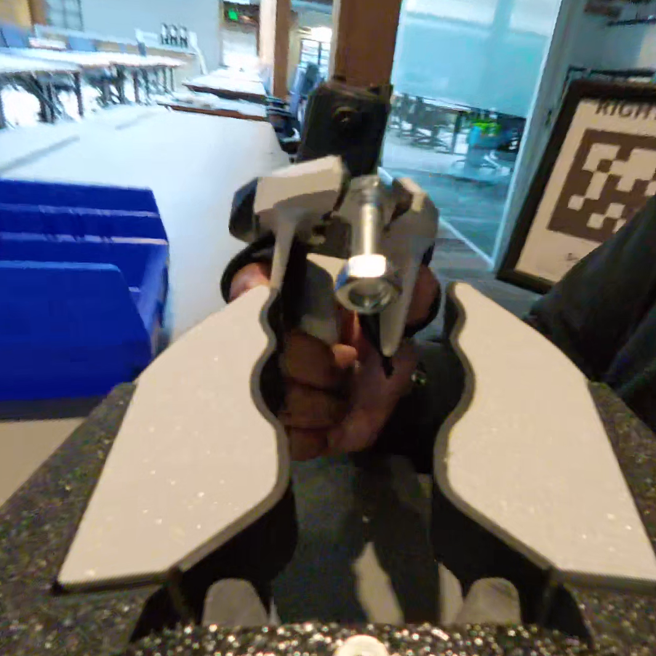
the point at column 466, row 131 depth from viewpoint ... 443 cm
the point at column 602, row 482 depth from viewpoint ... 7 cm
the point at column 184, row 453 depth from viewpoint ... 8 cm
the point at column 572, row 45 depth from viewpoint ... 264 cm
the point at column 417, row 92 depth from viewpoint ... 466 cm
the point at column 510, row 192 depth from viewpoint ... 311 cm
